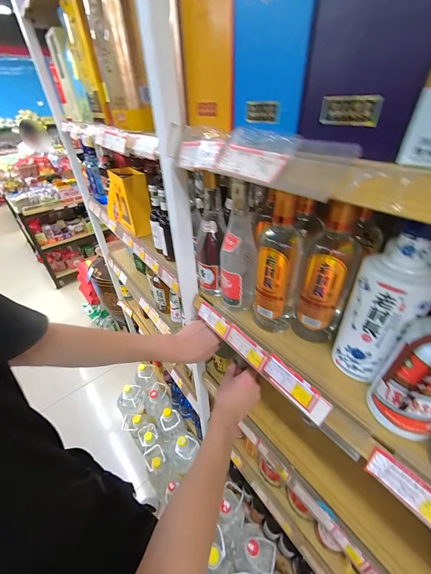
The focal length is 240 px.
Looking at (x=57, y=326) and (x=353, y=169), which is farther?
(x=57, y=326)

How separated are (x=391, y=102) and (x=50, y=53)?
43.77 inches

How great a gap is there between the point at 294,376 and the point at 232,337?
0.134 m

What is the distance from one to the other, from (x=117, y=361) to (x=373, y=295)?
455 mm

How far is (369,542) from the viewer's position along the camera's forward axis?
17.57 inches

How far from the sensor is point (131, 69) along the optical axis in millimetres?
431

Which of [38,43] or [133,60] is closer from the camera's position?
[133,60]

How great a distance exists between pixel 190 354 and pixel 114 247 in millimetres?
1241

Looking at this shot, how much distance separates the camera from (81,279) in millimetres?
1958

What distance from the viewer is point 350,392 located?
365 mm

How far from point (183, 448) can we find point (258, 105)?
4.365ft

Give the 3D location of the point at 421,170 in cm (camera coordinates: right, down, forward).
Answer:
(15.3, -8.7, 18.2)

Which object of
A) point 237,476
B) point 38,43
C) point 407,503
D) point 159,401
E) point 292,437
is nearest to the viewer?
point 407,503

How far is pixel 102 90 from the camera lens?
1.993 ft

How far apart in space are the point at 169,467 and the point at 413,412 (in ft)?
4.284

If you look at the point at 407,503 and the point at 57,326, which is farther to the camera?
the point at 57,326

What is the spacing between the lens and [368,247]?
0.361 m

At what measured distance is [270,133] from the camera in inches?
10.51

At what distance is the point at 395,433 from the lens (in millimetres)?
317

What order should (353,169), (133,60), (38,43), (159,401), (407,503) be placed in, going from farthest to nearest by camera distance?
1. (159,401)
2. (38,43)
3. (133,60)
4. (407,503)
5. (353,169)

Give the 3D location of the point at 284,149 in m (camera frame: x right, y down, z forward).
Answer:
(0.071, -0.141, 0.251)

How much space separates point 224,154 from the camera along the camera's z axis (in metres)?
0.293

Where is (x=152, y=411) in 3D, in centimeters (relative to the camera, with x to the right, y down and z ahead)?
(-36.5, 71.9, 141.1)
